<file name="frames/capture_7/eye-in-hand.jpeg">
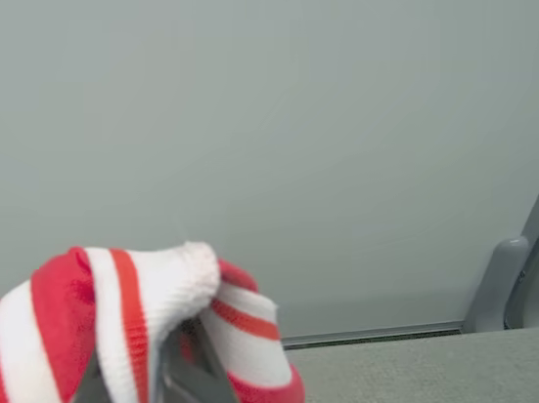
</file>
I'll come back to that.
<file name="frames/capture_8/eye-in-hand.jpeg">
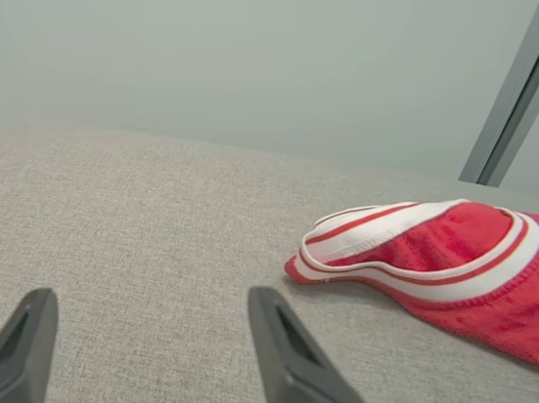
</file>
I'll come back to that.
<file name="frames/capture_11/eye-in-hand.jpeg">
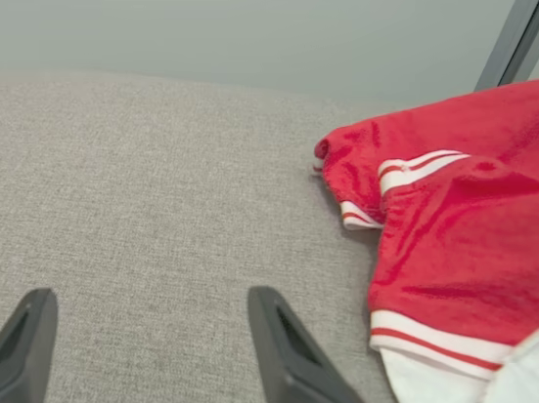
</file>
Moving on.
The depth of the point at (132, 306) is 19.6 centimetres.
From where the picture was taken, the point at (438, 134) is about 28.9 centimetres away.
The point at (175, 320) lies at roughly 19.5 centimetres from the camera.
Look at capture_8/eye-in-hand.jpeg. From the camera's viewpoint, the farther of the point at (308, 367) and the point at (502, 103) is the point at (502, 103).
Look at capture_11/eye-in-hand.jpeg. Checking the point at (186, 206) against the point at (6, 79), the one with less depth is the point at (186, 206).
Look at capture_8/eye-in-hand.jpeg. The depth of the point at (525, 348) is 25.9 centimetres.
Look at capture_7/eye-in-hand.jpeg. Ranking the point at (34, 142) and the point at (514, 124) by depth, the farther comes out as the point at (514, 124).
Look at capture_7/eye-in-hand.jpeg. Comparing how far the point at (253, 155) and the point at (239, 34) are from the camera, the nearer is the point at (239, 34).
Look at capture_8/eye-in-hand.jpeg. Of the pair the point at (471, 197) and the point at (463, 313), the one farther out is the point at (471, 197).
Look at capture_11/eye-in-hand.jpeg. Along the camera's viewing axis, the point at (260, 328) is 9.4 centimetres out.
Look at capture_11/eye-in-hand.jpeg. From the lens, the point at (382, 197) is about 24.0 centimetres away.
